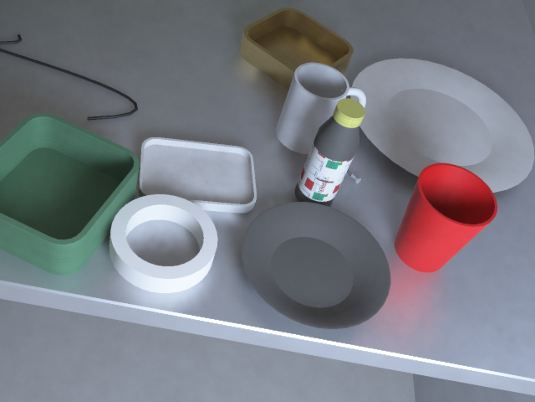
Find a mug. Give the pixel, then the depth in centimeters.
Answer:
(310,106), 75.3 centimeters

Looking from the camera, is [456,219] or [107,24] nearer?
[456,219]

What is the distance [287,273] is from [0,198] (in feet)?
0.97

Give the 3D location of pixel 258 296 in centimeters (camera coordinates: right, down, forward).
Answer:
(-0.9, 9.4, 65.3)

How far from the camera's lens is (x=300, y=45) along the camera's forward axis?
951mm

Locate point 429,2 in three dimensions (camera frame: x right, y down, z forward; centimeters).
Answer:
(27.6, -33.8, 113.2)

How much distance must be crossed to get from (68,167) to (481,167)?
512 mm

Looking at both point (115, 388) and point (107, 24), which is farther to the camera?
point (115, 388)

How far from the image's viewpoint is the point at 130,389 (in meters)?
1.53

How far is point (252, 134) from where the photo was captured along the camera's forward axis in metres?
0.81

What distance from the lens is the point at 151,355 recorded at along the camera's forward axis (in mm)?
1604

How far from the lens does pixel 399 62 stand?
964 mm

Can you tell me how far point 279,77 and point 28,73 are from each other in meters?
0.31

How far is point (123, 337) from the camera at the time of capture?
1.62 meters

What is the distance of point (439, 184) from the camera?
71.8 cm

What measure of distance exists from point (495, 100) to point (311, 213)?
40.3 centimetres

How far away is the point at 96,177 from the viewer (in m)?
0.70
